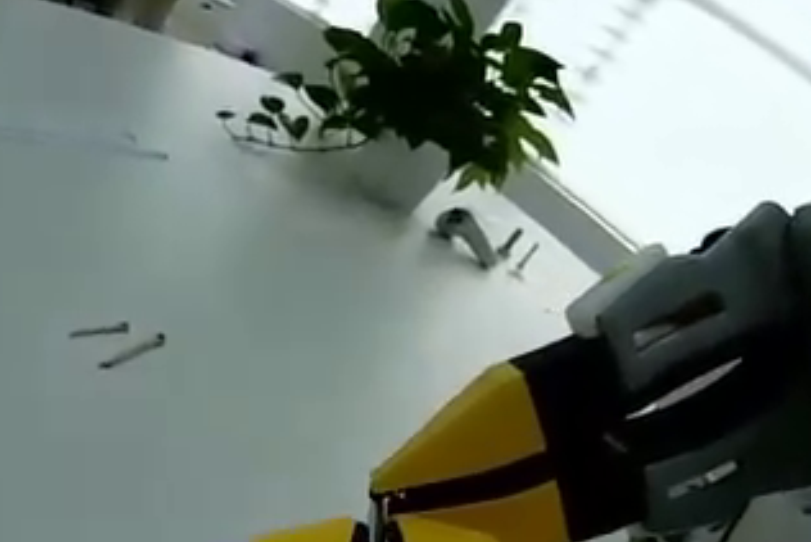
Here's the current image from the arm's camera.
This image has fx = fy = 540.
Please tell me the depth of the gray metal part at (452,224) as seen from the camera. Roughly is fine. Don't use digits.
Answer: Ninety centimetres
